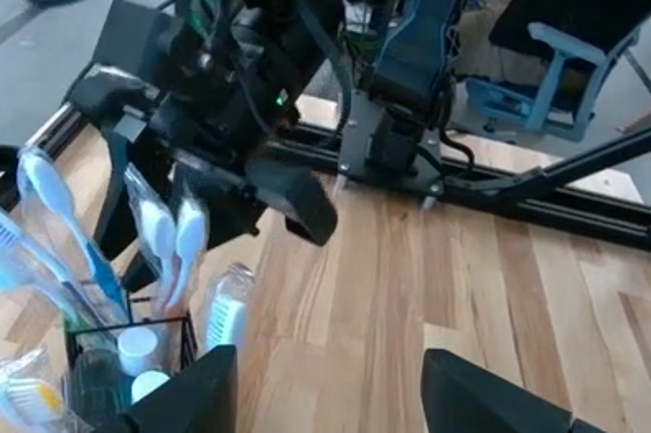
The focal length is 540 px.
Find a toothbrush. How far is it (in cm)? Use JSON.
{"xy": [33, 162], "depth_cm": 25.5}
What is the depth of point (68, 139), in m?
0.594
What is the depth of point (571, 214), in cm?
64.3
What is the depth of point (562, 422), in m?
0.073
